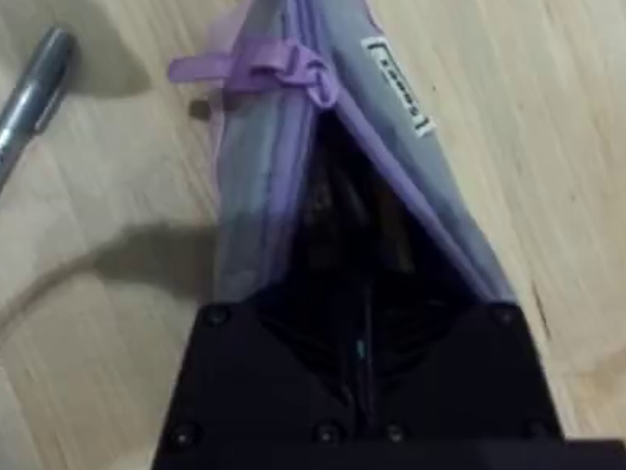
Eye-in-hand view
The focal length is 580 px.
**depth of the spot at x=510, y=256
Answer in centimetres. Roughly is fine. Return JSON.**
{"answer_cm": 28}

**Depth-wise, which is further back, the spot at x=40, y=74 or the spot at x=559, y=117? Return JSON.**
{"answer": "spot at x=559, y=117"}

**Check whether the distance from the camera to the spot at x=257, y=66 exceeds 10 cm. Return JSON.**
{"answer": true}

**What's the camera's distance to the spot at x=190, y=223? Answer in centimetres. Roughly is fine. Return JSON.**
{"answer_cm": 26}

**The spot at x=152, y=334 is how far from the camera? Answer in centimetres. Roughly is fine. Return JSON.**
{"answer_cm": 26}

